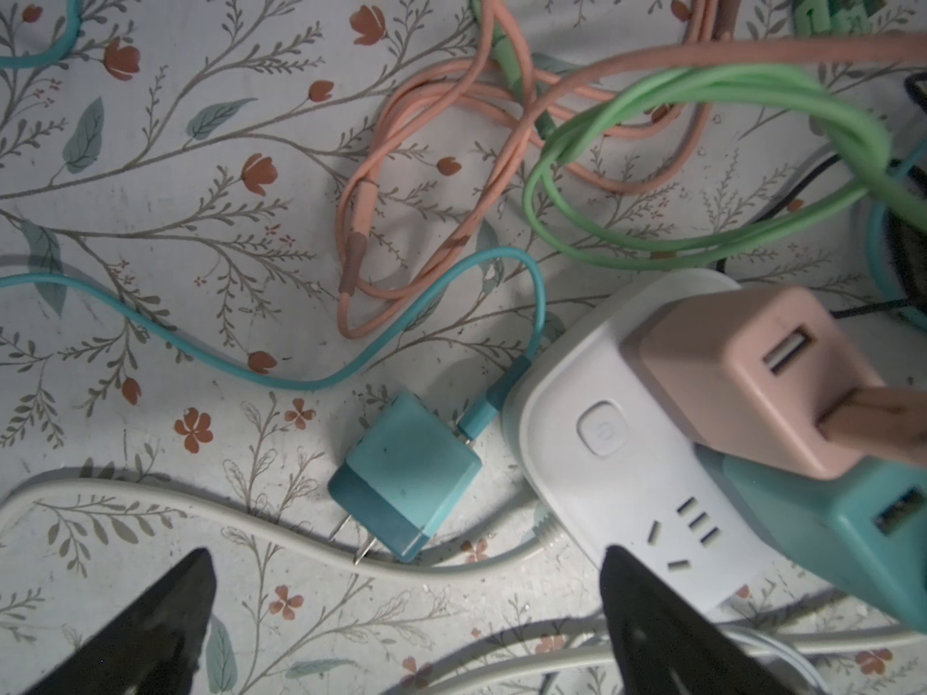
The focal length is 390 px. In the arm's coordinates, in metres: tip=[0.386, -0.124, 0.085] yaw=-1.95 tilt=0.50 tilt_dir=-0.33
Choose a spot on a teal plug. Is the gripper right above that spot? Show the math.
Teal plug: pixel (867, 541)
Where the gripper would land: (405, 503)
Offset right in the image ≈ 0.106 m
Offset up in the image ≈ 0.009 m (measured parallel to the ground, though from here the point appears below the landing spot)
Image right, in the arm's axes = (cos(yaw), sin(yaw)) = (cos(-1.95), sin(-1.95)) = (-0.370, -0.929)
Image up, in the arm's axes = (-sin(yaw), cos(yaw)) = (0.929, -0.370)
Move = offset right × image right + offset up × image up = 0.106 × (-0.370, -0.929) + 0.009 × (0.929, -0.370) = (-0.031, -0.102) m
Goal = tip + move = (0.386, -0.124) + (-0.031, -0.102) = (0.355, -0.226) m
Distance to move = √((-0.031)² + (-0.102)²) = 0.107 m
Lined up (within 0.02 m)? 0.107 ≥ 0.02, so no
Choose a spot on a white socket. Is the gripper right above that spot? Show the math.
White socket: pixel (625, 384)
Where the gripper would land: (405, 503)
Offset right in the image ≈ 0.077 m
Offset up in the image ≈ 0.040 m
Image right, in the arm's axes = (cos(yaw), sin(yaw)) = (cos(-1.95), sin(-1.95)) = (-0.370, -0.929)
Image up, in the arm's axes = (-sin(yaw), cos(yaw)) = (0.929, -0.370)
Move = offset right × image right + offset up × image up = 0.077 × (-0.370, -0.929) + 0.040 × (0.929, -0.370) = (0.009, -0.086) m
Goal = tip + move = (0.386, -0.124) + (0.009, -0.086) = (0.395, -0.210) m
Distance to move = √(0.009² + (-0.086)²) = 0.086 m
Lined up (within 0.02 m)? 0.086 ≥ 0.02, so no
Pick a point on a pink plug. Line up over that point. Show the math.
Pink plug: pixel (740, 372)
Where the gripper would land: (405, 503)
Offset right in the image ≈ 0.078 m
Offset up in the image ≈ 0.045 m
Image right, in the arm's axes = (cos(yaw), sin(yaw)) = (cos(-1.95), sin(-1.95)) = (-0.370, -0.929)
Image up, in the arm's axes = (-sin(yaw), cos(yaw)) = (0.929, -0.370)
Move = offset right × image right + offset up × image up = 0.078 × (-0.370, -0.929) + 0.045 × (0.929, -0.370) = (0.013, -0.089) m
Goal = tip + move = (0.386, -0.124) + (0.013, -0.089) = (0.399, -0.213) m
Distance to move = √(0.013² + (-0.089)²) = 0.090 m
Already lined up (within 0.02 m)? 0.090 ≥ 0.02, so no
